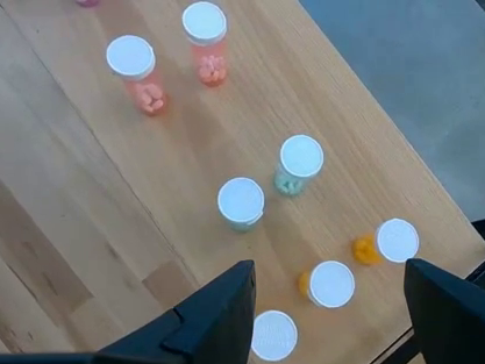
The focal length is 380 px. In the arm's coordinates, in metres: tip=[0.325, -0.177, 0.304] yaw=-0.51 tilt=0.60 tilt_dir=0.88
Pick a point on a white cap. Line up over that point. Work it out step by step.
White cap: pixel (276, 332)
Going straight down, the gripper lands at: (286, 288)
Error right in the image ~ -0.011 m
Error up in the image ~ -0.025 m
Image right, in the arm's axes = (cos(yaw), sin(yaw)) = (cos(-0.51), sin(-0.51)) = (0.873, -0.488)
Image up, in the arm's axes = (-sin(yaw), cos(yaw)) = (0.488, 0.873)
Move = error right * image right + error up * image up = -0.011 * (0.873, -0.488) + (-0.025) * (0.488, 0.873) = (-0.022, -0.016) m
New position = tip + move = (0.325, -0.177) + (-0.022, -0.016) = (0.303, -0.193) m
Distance to move = sqrt((-0.022)**2 + (-0.016)**2) = 0.027 m
Lined up already (within 0.02 m)? 0.027 >= 0.02, so no
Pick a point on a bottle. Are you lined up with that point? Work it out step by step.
Bottle: pixel (132, 58)
Going straight down, the gripper lands at: (286, 288)
Error right in the image ~ -0.099 m
Error up in the image ~ 0.129 m
Image right, in the arm's axes = (cos(yaw), sin(yaw)) = (cos(-0.51), sin(-0.51)) = (0.873, -0.488)
Image up, in the arm's axes = (-sin(yaw), cos(yaw)) = (0.488, 0.873)
Move = error right * image right + error up * image up = -0.099 * (0.873, -0.488) + 0.129 * (0.488, 0.873) = (-0.023, 0.161) m
New position = tip + move = (0.325, -0.177) + (-0.023, 0.161) = (0.302, -0.016) m
Distance to move = sqrt((-0.023)**2 + 0.161**2) = 0.163 m
Lined up (within 0.02 m)? 0.163 >= 0.02, so no
